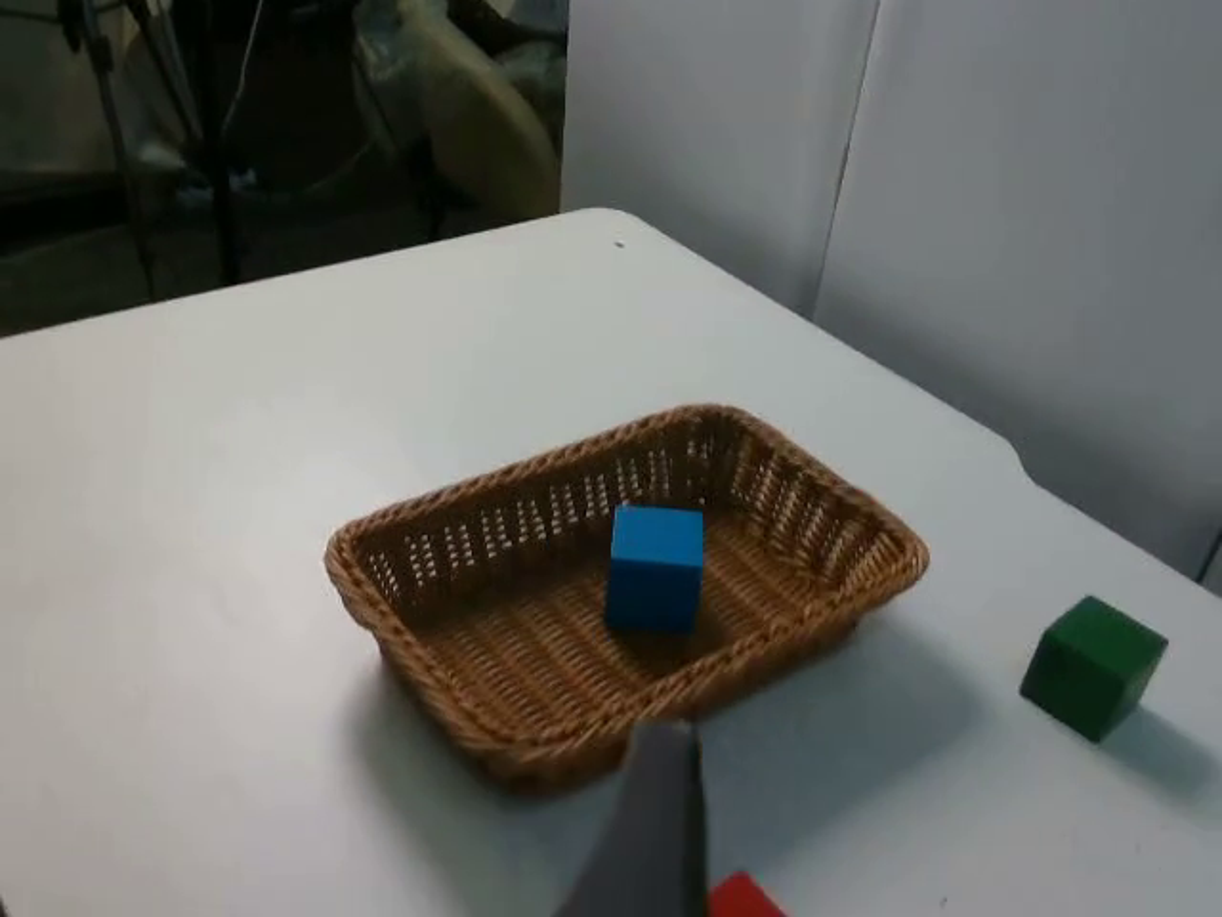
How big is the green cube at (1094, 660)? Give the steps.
Physical size ≈ 6.8 cm
Endpoints: (1060, 720), (1122, 613)
Size in the image = √((1122 − 1060)² + (720 − 613)²) = 124 px
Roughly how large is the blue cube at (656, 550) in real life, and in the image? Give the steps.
Physical size ≈ 6.8 cm
Endpoints: (650, 628), (660, 508)
Size in the image = √((660 − 650)² + (628 − 508)²) = 120 px
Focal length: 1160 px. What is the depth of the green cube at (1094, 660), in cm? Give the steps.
Depth = focal length × physical size / size in the image = 1160 × 6.8 / 124 = 63.6 cm
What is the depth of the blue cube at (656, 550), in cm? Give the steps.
Depth = focal length × physical size / size in the image = 1160 × 6.8 / 120 = 65.7 cm
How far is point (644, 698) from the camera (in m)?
0.541
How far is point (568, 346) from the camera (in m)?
0.927
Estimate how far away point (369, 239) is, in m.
2.745
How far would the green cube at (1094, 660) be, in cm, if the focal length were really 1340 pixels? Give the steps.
Depth = focal length × physical size / size in the image = 1340 × 6.8 / 124 = 73.5 cm
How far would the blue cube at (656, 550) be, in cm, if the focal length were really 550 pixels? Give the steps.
Depth = focal length × physical size / size in the image = 550 × 6.8 / 120 = 31.2 cm
